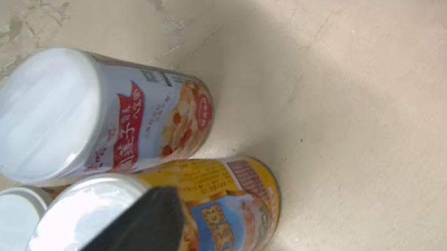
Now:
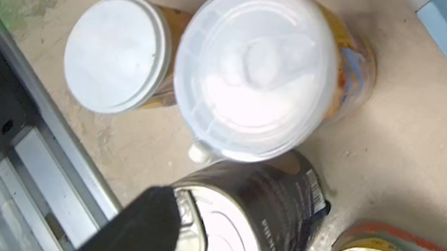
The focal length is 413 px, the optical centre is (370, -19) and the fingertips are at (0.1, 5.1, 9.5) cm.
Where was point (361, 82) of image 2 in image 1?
[244, 227]
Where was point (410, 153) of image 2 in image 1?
out of view
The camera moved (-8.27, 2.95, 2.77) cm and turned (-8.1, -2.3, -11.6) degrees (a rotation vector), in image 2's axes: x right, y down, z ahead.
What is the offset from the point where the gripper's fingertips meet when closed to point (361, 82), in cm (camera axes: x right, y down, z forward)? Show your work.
In image 1: (244, 227)
Lens distortion: small
Without the rotation = (244, 227) rotated by (8.1, 2.3, 11.6) degrees = (232, 126)
Shift in x = 232 − 361 = -129 px
Pixels from centre = 232 − 370 = -138 px
Depth = (focal length × move right − pixels from centre × move ahead) / shift = (413 × (-8.27) − (-138) × 2.77) / (-129) = (-3415.51 − (-382.26)) / (-129) = -3033.25 / (-129) = 23.5 cm
Right of the camera ≈ -0.5 cm
Down from the camera ≈ 5.4 cm
Offset = (right, down, depth) − fingertips = (-0.5, 5.4, 23.5) − (0.1, 5.1, 9.5) = (-0.6, 0.3, 14.0) cm
If I closed now, would that point be between the fingertips? no
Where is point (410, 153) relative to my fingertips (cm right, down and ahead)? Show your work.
In image 1: out of view, so can't triangulate
Depth by eye ≈ 28.6 cm
Right of the camera ≈ 2.8 cm
Down from the camera ≈ 11.1 cm
Offset = (right, down, depth) − fingertips = (2.8, 11.1, 28.6) − (0.1, 5.1, 9.5) = (2.7, 6.0, 19.1) cm
If I closed now, would that point be between the fingertips? no
